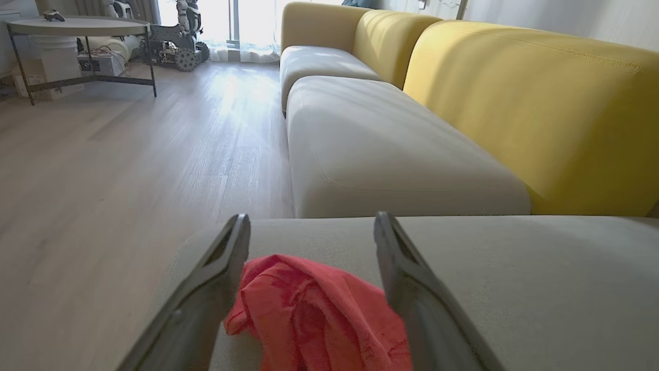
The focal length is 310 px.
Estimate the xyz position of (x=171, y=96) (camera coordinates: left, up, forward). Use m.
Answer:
(1.133, 0.639, 2.155)

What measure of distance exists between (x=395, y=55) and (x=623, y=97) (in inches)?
47.67

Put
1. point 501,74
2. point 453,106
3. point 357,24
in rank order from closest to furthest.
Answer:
point 501,74, point 453,106, point 357,24

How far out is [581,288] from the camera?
0.46 metres

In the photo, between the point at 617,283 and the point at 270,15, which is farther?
the point at 270,15

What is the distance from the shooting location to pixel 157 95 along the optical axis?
6.950 ft

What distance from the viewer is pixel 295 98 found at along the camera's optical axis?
1325 mm

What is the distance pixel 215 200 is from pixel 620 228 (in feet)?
3.66

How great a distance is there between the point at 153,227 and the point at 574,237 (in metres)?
1.08

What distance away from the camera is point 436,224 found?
575 millimetres

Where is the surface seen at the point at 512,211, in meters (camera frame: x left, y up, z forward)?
(-0.438, -0.061, 0.784)

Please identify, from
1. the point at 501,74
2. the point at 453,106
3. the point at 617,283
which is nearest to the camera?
the point at 617,283

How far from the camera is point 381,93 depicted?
1304mm

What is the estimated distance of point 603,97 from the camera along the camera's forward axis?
0.68 metres

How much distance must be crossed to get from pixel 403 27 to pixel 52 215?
177.3cm

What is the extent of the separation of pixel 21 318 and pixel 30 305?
0.04 metres

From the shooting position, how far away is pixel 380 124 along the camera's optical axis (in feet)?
3.19

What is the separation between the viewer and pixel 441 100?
1.27m

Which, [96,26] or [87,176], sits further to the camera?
[96,26]

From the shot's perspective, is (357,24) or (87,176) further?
(357,24)

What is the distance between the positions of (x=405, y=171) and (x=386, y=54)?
4.350ft

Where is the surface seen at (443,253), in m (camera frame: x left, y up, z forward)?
(-0.174, -0.103, 0.497)

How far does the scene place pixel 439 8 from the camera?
6.290ft
